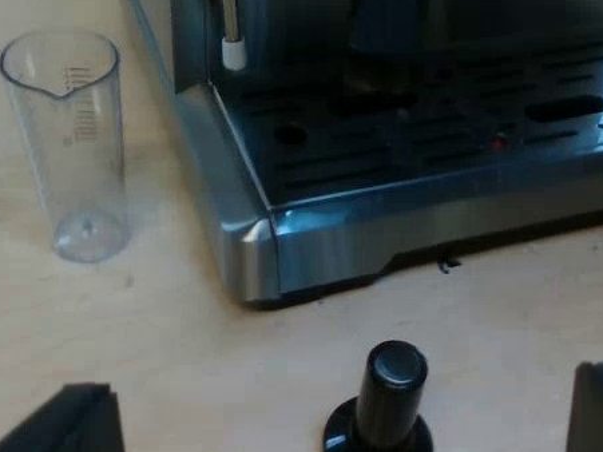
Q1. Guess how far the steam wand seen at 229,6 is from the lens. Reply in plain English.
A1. The range from the camera to the steam wand seen at 229,6 is 41 cm.

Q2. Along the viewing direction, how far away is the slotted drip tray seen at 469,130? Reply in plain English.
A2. Relative to the camera, the slotted drip tray seen at 469,130 sits at a depth of 45 cm.

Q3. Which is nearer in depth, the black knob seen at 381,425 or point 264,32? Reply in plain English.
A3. Of the two, the black knob seen at 381,425 and point 264,32, the one nearest the camera is the black knob seen at 381,425.

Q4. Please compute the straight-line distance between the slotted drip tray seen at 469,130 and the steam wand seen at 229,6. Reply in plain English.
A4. In the real scene, the slotted drip tray seen at 469,130 and the steam wand seen at 229,6 are separated by 15 cm, point to point.

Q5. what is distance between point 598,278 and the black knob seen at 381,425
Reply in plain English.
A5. From point 598,278 to the black knob seen at 381,425 it is 19 cm.

